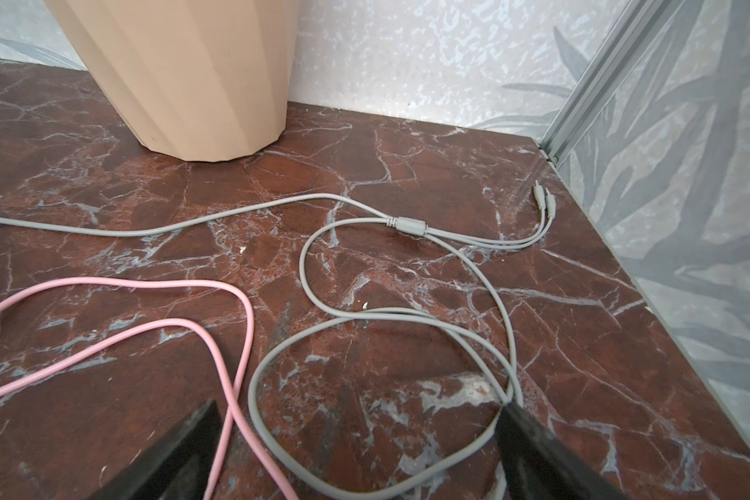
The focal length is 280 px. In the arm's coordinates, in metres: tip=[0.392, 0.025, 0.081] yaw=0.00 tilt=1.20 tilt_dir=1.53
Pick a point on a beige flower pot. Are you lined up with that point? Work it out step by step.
Beige flower pot: at (180, 79)
Going straight down, the gripper lands at: (334, 454)
Offset right in the image ≈ -0.125 m
Offset up in the image ≈ 0.199 m
Image right, in the arm's axes = (cos(yaw), sin(yaw)) = (cos(0.00), sin(0.00)) = (1.000, 0.000)
Image up, in the arm's axes = (-sin(yaw), cos(yaw)) = (0.000, 1.000)
Move = offset right × image right + offset up × image up = -0.125 × (1.000, 0.000) + 0.199 × (0.000, 1.000) = (-0.125, 0.199) m
New position = tip + move = (0.392, 0.025) + (-0.125, 0.199) = (0.267, 0.224) m
Length of the move = √((-0.125)² + 0.199²) = 0.235 m
Lined up (within 0.02 m)? 0.235 ≥ 0.02, so no
